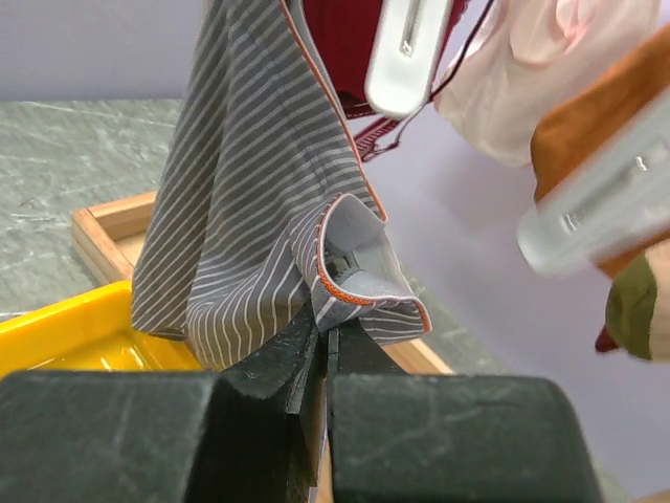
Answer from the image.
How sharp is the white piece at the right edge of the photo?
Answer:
It is blurry
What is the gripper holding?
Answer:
A grey striped cloth
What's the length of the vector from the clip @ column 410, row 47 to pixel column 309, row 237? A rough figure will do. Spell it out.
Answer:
Six centimetres.
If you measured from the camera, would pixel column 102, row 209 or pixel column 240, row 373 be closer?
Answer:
Pixel column 240, row 373.
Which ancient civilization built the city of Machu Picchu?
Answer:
The Inca
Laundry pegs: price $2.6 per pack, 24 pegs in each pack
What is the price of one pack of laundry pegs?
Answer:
$2.6
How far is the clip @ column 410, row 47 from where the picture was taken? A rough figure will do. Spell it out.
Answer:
Ten centimetres.
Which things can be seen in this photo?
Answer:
A striped cloth, a yellow tray, a wooden frame or tray, white clip-like pieces, several other fabrics and a dark gripper.
